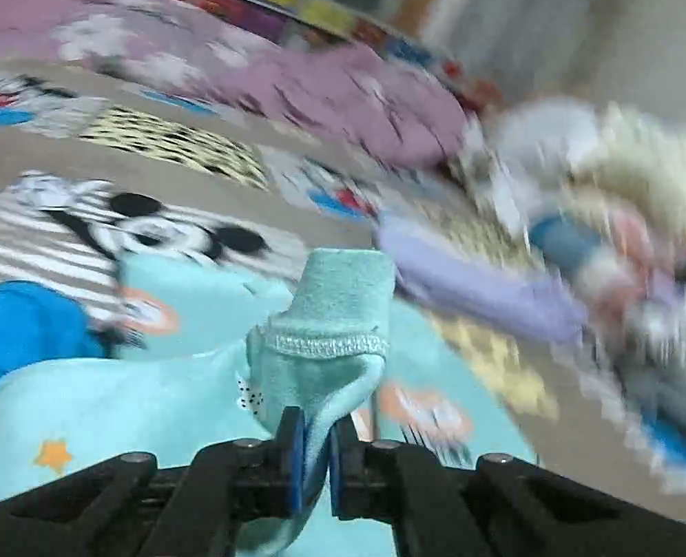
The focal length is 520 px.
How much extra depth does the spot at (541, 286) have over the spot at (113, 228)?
approx. 24.1 cm
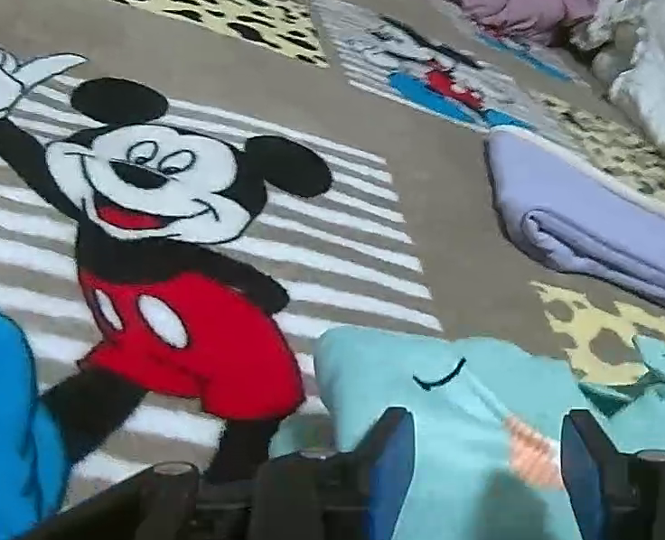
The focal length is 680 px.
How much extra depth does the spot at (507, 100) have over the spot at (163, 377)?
approx. 53.6 cm
